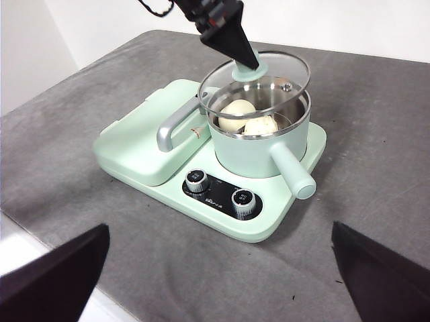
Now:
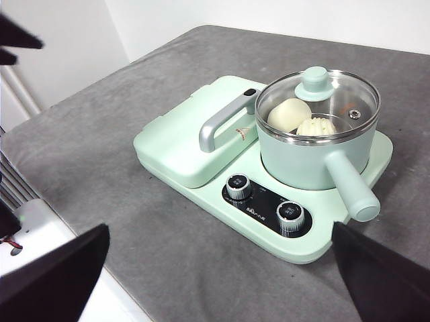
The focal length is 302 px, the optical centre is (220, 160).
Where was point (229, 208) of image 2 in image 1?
[190, 201]
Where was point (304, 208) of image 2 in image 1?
[254, 194]
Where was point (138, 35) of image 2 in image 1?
[85, 40]
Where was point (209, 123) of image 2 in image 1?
[166, 124]
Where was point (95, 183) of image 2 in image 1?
[55, 191]
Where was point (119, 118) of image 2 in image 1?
[74, 125]
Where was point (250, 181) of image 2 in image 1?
[207, 175]
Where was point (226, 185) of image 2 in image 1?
[185, 180]
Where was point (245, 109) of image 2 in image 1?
[198, 109]
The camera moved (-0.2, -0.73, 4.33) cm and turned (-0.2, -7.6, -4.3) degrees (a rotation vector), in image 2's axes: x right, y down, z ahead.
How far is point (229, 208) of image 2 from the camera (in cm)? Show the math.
In image 1: (190, 201)
Lens distortion: small
With the camera's turn undone = (190, 201) rotated by (0.2, 7.6, 4.3) degrees = (227, 199)
Parallax in y = 199 - 208 = -9 px, too small to triangulate
Depth: about 41.0 cm
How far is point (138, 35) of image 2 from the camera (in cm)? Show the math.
In image 1: (85, 40)
Lens distortion: small
With the camera's turn undone = (85, 40) rotated by (0.2, 7.6, 4.3) degrees = (139, 36)
Parallax in x = 139 - 138 = 1 px, too small to triangulate
Depth: about 148.3 cm
